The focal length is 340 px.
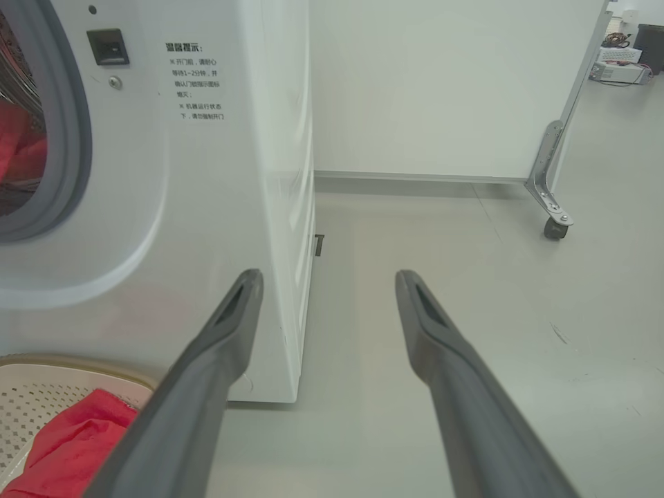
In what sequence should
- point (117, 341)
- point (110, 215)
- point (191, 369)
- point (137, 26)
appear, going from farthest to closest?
point (117, 341)
point (110, 215)
point (137, 26)
point (191, 369)

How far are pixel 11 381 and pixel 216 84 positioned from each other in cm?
45.7

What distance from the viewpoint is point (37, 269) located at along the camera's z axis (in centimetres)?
32.9

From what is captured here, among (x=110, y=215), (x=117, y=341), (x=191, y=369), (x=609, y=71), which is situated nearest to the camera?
(x=191, y=369)

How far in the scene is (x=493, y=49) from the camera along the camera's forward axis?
77.5 cm

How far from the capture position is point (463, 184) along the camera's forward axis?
1.087 metres

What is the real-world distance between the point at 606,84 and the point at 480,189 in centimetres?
205.6

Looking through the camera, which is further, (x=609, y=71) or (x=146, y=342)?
(x=609, y=71)

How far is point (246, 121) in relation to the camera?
0.766 feet

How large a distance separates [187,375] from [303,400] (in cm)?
48.2

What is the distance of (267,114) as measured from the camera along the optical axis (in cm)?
26.0

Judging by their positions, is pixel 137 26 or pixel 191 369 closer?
pixel 191 369

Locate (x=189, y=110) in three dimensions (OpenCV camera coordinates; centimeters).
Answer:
(-9.6, -9.3, 22.9)

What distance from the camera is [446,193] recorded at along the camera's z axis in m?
1.043

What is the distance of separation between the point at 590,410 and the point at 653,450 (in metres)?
0.086

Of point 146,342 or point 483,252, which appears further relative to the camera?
point 483,252

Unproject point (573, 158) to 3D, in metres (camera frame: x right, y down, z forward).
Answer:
(0.863, -0.325, 1.258)

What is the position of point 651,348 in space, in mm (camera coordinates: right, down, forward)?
(560, 173, 585)

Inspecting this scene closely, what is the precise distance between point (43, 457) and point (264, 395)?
0.262 m

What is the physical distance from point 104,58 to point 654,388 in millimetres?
808

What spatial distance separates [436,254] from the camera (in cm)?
80.2

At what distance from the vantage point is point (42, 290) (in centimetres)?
34.1

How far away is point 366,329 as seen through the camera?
62.0cm
